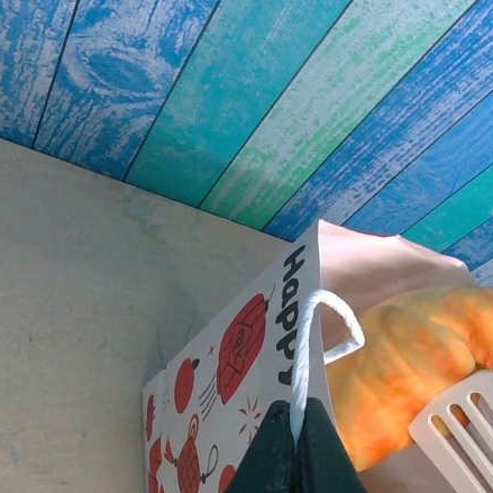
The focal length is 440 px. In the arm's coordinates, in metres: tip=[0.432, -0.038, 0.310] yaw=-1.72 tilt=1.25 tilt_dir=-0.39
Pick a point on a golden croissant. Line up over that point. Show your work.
Golden croissant: pixel (414, 359)
Spot straight below the gripper: below the image
Offset right in the image ≈ 0.094 m
Offset up in the image ≈ 0.062 m
Image right, in the arm's axes = (cos(yaw), sin(yaw)) = (cos(-1.72), sin(-1.72)) = (-0.149, -0.989)
Image up, in the arm's axes = (-sin(yaw), cos(yaw)) = (0.989, -0.149)
Move = offset right × image right + offset up × image up = 0.094 × (-0.149, -0.989) + 0.062 × (0.989, -0.149) = (0.047, -0.102) m
Target = tip + move = (0.432, -0.038) + (0.047, -0.102) = (0.479, -0.140) m
Length of the move = √(0.047² + (-0.102)²) = 0.112 m
Lined up already (within 0.02 m)? 0.112 ≥ 0.02, so no
